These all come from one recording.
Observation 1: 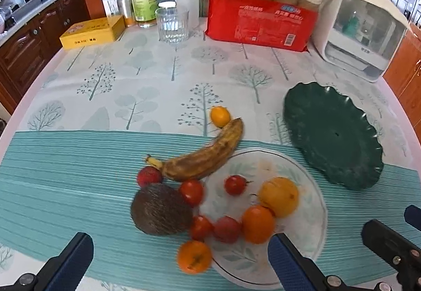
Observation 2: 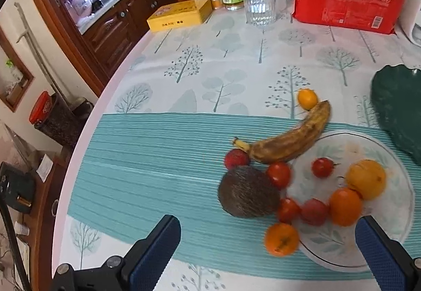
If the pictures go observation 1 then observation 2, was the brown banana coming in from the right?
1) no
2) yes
1
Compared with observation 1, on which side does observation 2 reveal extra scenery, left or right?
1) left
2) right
1
